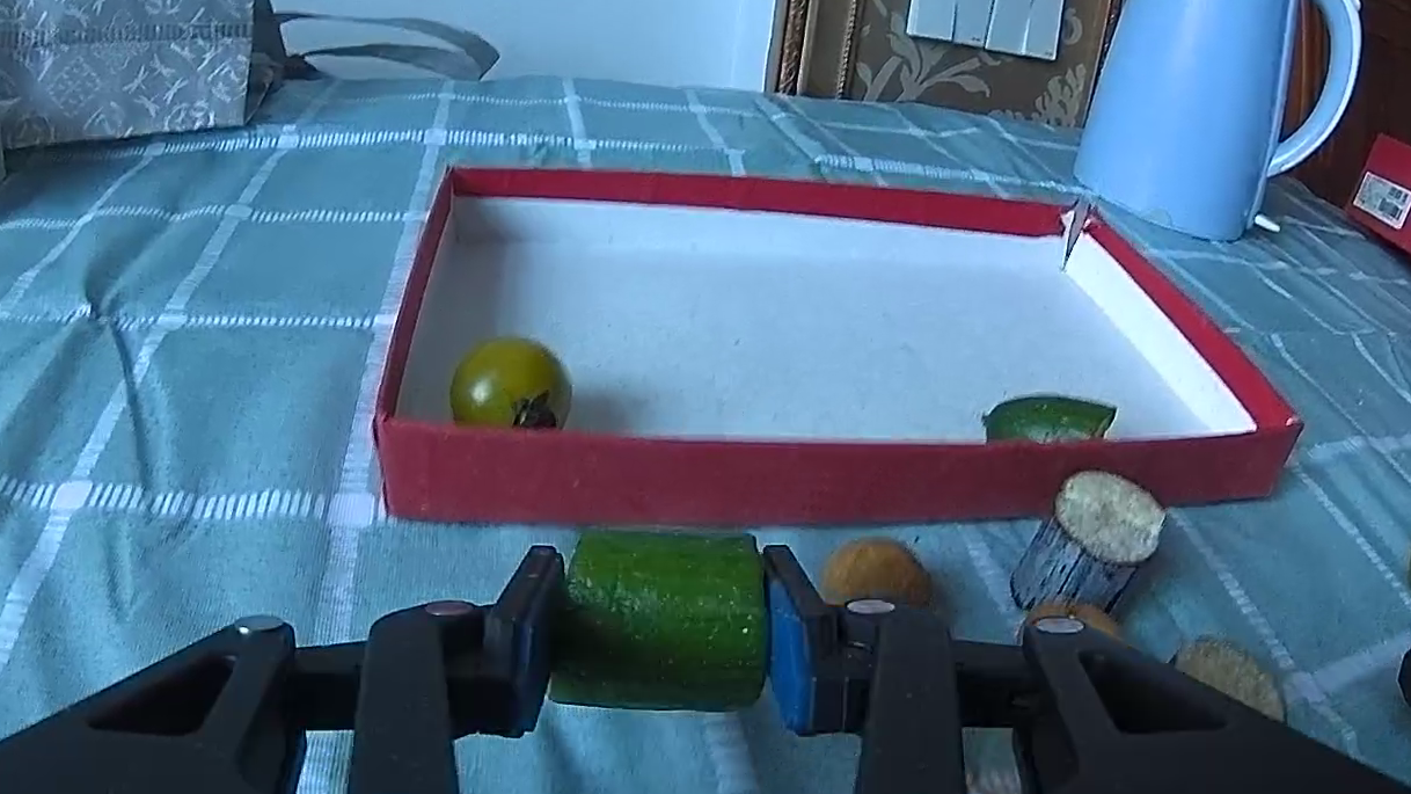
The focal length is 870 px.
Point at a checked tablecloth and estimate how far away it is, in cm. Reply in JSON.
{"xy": [90, 400], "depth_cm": 24.8}
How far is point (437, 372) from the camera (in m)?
0.28
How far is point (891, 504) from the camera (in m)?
0.23
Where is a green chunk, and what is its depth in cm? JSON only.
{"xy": [664, 620], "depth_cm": 12.9}
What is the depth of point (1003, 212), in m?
0.40
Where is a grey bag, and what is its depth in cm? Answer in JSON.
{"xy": [102, 41], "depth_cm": 43.4}
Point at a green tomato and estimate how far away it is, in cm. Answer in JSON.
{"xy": [510, 383], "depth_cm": 23.4}
